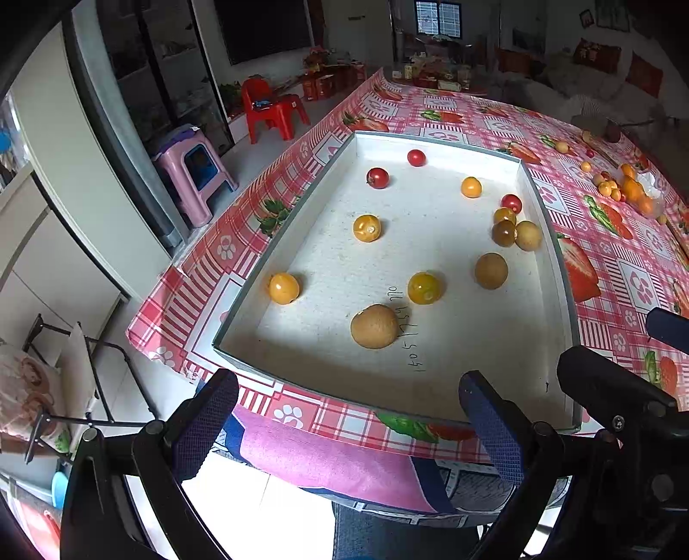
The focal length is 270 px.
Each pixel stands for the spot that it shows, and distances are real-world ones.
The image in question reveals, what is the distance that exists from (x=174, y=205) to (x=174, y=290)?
1.196 metres

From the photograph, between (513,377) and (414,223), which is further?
(414,223)

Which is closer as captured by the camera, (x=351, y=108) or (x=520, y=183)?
(x=520, y=183)

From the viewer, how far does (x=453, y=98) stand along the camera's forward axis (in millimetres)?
501

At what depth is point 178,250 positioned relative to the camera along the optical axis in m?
1.120

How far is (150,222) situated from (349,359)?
4.114 feet

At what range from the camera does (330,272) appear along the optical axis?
0.198 meters

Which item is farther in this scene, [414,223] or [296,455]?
[414,223]

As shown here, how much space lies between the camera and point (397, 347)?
159 millimetres

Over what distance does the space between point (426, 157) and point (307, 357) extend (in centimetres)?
26.3

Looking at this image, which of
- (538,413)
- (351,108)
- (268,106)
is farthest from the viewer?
(268,106)

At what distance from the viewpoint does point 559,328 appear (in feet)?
0.451

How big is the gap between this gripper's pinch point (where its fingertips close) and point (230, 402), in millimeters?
61

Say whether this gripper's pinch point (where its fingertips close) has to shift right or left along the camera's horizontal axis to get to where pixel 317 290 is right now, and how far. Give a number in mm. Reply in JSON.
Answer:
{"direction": "left", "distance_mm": 21}

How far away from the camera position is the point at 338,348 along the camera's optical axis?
163mm

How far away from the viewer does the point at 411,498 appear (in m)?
0.112

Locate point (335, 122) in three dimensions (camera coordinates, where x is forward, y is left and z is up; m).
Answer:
(0.317, 0.016, 0.241)

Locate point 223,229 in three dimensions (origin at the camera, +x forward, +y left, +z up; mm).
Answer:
(174, 90, 47)

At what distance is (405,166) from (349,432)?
28.1 cm

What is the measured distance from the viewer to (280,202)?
0.233 m

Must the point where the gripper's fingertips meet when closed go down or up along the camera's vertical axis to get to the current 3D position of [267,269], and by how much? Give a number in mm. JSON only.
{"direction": "up", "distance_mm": 52}

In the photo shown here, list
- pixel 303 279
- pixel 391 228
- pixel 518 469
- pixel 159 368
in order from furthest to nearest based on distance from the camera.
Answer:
pixel 159 368
pixel 391 228
pixel 303 279
pixel 518 469

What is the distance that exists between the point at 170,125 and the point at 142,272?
0.950 m

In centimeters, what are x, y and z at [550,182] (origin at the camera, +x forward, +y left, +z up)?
(26.5, -28.1, 15.6)

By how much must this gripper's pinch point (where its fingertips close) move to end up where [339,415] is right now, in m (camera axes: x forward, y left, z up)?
(0.010, 0.004, -0.033)

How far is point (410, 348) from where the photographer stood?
0.518 feet

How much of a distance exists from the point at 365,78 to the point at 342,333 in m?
4.380
